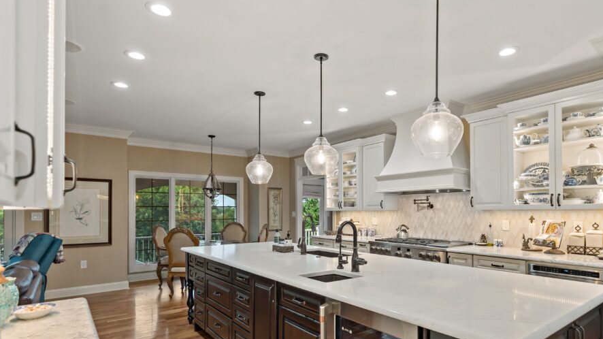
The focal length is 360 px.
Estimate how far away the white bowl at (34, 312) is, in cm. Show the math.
Edges: (13, 314), (54, 309)
Real span ≈ 17.6 cm
Span in the image = sqrt((54 - 13)^2 + (314 - 309)^2) = 41 px
Depth = focal length * real span / span in the image = 360 * 17.6 / 41 = 154.5 cm
